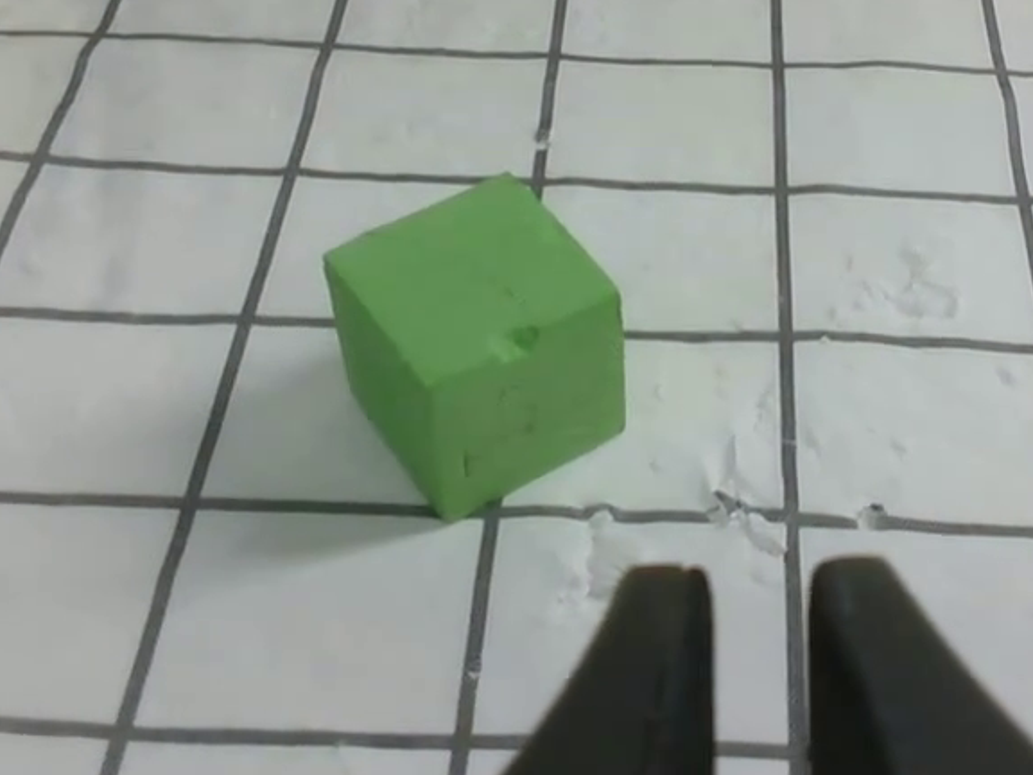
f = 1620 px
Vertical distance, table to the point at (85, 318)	0.0 cm
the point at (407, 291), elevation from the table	3.6 cm
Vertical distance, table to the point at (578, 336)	3.1 cm
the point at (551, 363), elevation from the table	2.8 cm
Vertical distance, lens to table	21.1 cm
